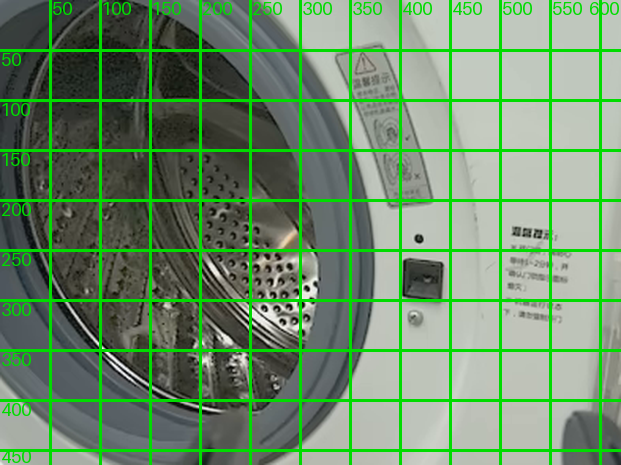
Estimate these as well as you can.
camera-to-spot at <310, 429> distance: 468 mm
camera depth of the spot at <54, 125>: 674 mm
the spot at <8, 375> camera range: 570 mm
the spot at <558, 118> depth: 340 mm
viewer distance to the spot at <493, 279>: 371 mm
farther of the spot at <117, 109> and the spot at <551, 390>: the spot at <117, 109>
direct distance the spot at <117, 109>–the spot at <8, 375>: 307 mm
